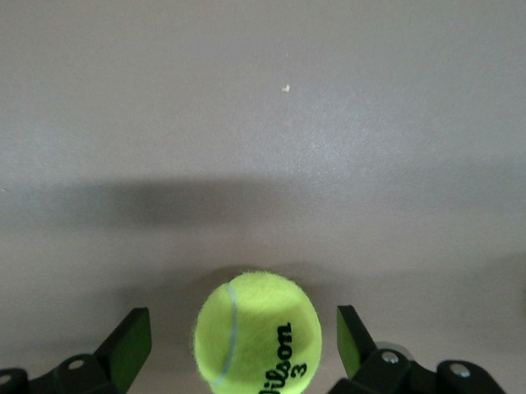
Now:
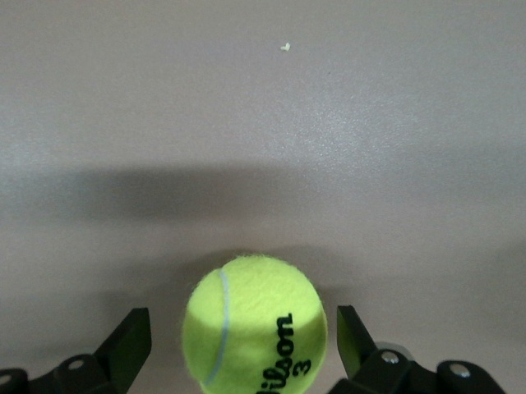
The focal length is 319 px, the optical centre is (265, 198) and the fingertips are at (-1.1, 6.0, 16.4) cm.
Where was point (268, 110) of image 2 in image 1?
[270, 142]
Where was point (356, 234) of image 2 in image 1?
[352, 242]
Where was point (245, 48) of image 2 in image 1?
[250, 89]
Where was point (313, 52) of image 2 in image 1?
[310, 92]
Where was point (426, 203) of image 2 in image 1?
[421, 215]
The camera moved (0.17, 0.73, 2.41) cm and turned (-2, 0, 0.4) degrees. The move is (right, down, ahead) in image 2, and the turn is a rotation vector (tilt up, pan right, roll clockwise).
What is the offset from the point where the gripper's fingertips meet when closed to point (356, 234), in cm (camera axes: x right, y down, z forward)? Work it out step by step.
Match in image 1: (352, 242)
Lens distortion: small
Without the rotation = (352, 242) rotated by (2, 0, -0.4) degrees = (352, 230)
Shift in x = 352 − 356 = -4 px, too small to triangulate
Depth ≈ 17.8 cm
Right of the camera = (x − centre x) × depth ÷ focal length = (356 − 265) × 17.8 ÷ 319 = 5.1 cm
Down from the camera = (y − centre y) × depth ÷ focal length = (234 − 198) × 17.8 ÷ 319 = 2.0 cm
Offset = (right, down, depth) − fingertips = (5.1, 2.0, 17.8) − (-1.1, 6.0, 16.4) = (6.2, -4.0, 1.4) cm
Between the fingers? no
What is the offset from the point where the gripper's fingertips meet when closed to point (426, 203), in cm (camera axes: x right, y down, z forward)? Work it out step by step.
Match in image 1: (421, 215)
Lens distortion: small
Without the rotation = (421, 215) rotated by (2, 0, -0.4) degrees = (421, 203)
Shift in x = 421 − 426 = -5 px, too small to triangulate
Depth ≈ 17.7 cm
Right of the camera ≈ 9.1 cm
Down from the camera ≈ 0.3 cm
Offset = (right, down, depth) − fingertips = (9.1, 0.3, 17.7) − (-1.1, 6.0, 16.4) = (10.2, -5.7, 1.3) cm
Between the fingers? no
